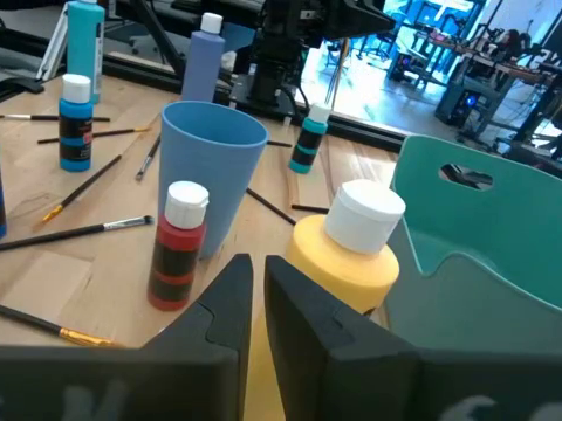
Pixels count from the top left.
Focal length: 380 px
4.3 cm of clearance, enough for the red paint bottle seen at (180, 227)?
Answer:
Yep
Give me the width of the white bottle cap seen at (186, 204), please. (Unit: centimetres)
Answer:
Somewhere near 2.6 cm.
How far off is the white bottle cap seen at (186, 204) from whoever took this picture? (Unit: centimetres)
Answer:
Maybe 23.7 cm.
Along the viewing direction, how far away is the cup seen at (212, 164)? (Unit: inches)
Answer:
Around 10.8 in.
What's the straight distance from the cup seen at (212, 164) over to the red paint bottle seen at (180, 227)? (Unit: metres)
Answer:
Around 0.056 m.
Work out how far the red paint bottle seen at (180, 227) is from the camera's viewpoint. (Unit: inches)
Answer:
Looks like 9.7 in.
